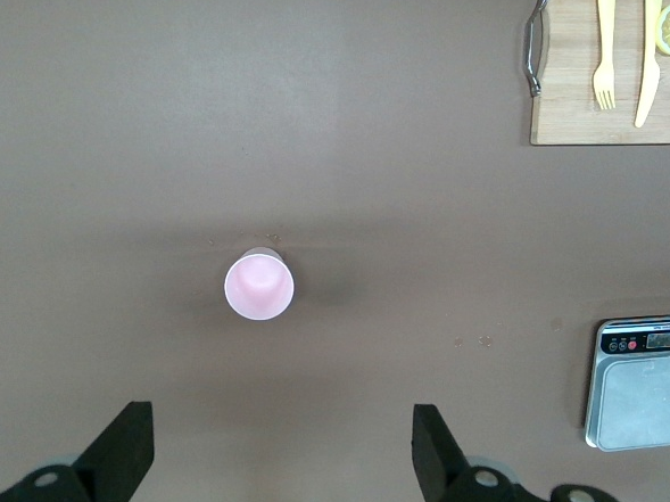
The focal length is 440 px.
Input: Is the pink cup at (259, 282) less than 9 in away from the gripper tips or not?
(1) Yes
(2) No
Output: (2) No
